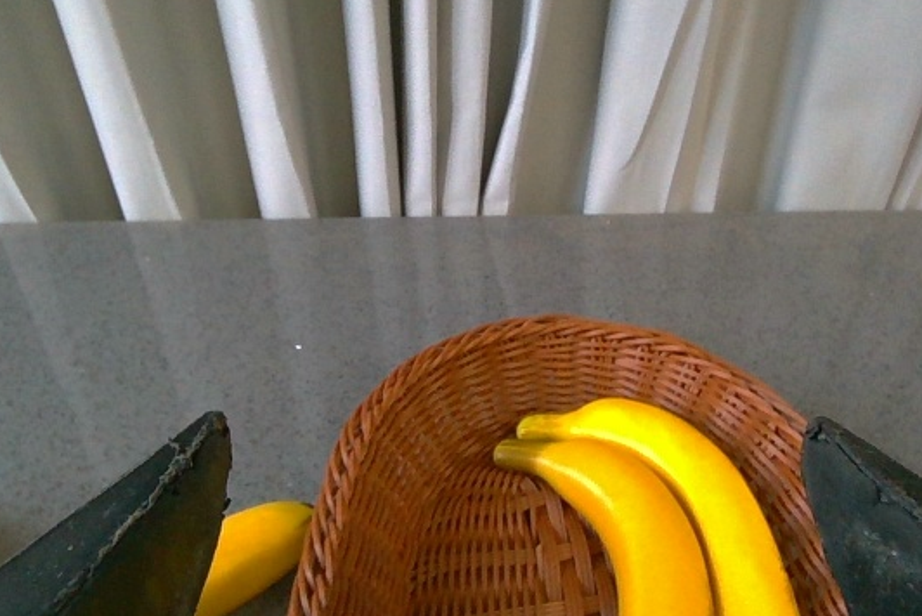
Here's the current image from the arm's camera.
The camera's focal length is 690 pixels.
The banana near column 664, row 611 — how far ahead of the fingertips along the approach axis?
9.2 centimetres
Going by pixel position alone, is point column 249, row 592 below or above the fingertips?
Below
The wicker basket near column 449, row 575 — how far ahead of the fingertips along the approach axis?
14.2 centimetres
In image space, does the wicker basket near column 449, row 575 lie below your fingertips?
Yes
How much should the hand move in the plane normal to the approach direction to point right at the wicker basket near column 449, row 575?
Left 1.3 centimetres, down 22.1 centimetres
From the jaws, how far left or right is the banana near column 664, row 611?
Right 7.2 centimetres
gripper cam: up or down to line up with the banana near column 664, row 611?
Down
